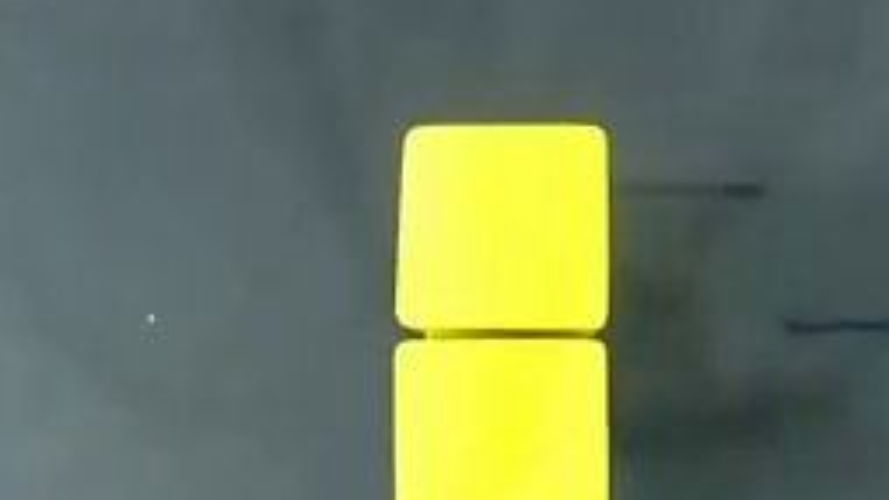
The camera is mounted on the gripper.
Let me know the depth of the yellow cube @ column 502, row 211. The distance from the camera to the yellow cube @ column 502, row 211 is 0.106 meters.
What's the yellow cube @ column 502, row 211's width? Width-wise, the yellow cube @ column 502, row 211 comes in at 0.030 meters.
